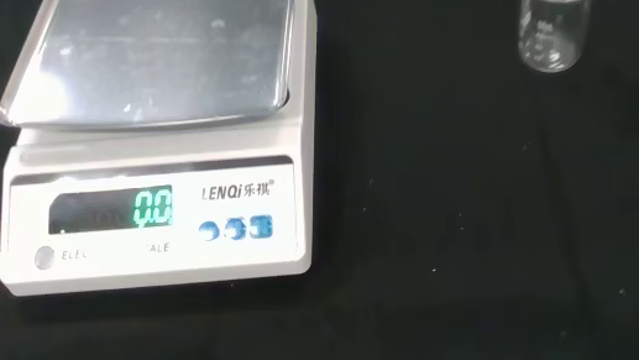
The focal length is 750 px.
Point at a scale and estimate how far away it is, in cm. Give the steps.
Position in the image: (161, 95)
Edge pixels: (10, 124), (313, 124)
Size in the image = 313 - 10 = 303 px
Real size ≈ 19.0 cm
Distance = focal length · real size / size in the image = 750 · 19.0 / 303 = 47.0 cm
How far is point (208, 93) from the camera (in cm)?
49.6
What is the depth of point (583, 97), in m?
0.57
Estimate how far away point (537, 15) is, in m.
0.56
